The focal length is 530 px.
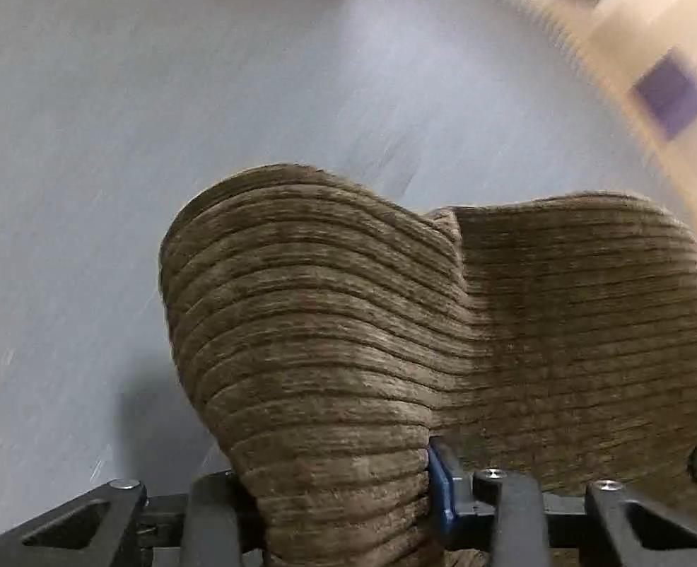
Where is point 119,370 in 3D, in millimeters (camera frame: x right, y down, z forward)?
(-91, 33, 195)

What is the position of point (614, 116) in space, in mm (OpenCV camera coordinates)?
(602, -395, 1057)

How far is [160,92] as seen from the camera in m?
0.33

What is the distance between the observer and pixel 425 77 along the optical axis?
1.920 feet

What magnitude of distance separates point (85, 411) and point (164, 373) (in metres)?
0.04

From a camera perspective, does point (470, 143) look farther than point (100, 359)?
Yes

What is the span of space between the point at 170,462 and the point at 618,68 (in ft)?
5.53

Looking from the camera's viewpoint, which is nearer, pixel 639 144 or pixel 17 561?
pixel 17 561

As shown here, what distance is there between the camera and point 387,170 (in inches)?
15.75

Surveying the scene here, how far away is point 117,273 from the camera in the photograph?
225mm

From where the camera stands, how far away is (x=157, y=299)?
0.23m

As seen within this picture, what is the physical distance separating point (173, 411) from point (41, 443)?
55mm

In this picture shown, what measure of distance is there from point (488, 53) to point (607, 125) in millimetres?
335

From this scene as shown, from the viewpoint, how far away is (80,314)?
0.20 meters

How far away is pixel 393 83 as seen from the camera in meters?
0.53

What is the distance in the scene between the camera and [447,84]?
608 millimetres

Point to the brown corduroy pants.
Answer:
[328, 360]

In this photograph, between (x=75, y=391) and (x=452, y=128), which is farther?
(x=452, y=128)
